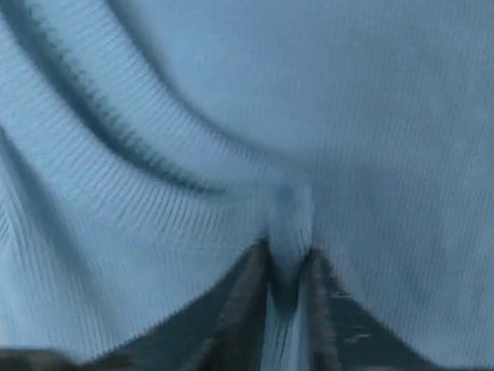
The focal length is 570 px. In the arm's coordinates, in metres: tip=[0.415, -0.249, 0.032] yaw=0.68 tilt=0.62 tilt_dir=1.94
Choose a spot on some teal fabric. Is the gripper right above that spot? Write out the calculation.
Teal fabric: at (471, 71)
Where the gripper would land: (280, 243)
Error right in the picture ~ 0.054 m
Error up in the picture ~ 0.046 m
Picture right, in the arm's axes = (cos(yaw), sin(yaw)) = (cos(0.68), sin(0.68)) = (0.778, 0.629)
Picture up, in the arm's axes = (-sin(yaw), cos(yaw)) = (-0.629, 0.778)
Move = error right * picture right + error up * picture up = 0.054 * (0.778, 0.629) + 0.046 * (-0.629, 0.778) = (0.013, 0.070) m
Goal = tip + move = (0.415, -0.249) + (0.013, 0.070) = (0.428, -0.179) m
Distance to move = sqrt(0.013**2 + 0.070**2) = 0.071 m
Lined up (within 0.02 m)? 0.071 >= 0.02, so no
